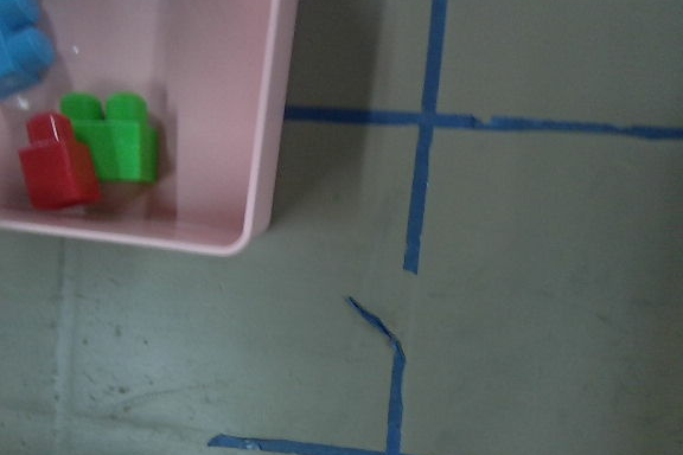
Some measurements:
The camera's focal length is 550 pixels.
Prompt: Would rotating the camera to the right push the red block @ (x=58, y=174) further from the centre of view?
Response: yes

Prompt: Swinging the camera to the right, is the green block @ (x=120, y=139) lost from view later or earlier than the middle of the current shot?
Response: earlier

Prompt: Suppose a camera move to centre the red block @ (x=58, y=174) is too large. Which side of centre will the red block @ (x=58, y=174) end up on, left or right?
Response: right

